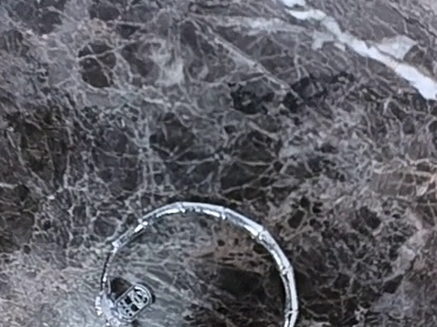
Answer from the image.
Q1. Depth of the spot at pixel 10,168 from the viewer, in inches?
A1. 5.5 in

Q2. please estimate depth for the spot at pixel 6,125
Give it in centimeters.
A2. 14.1 cm

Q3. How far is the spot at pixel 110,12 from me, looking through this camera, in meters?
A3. 0.140 m

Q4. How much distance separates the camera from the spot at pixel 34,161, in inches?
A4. 5.4 in

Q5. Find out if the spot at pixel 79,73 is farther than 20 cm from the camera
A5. no

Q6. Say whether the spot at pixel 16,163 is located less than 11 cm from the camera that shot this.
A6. no

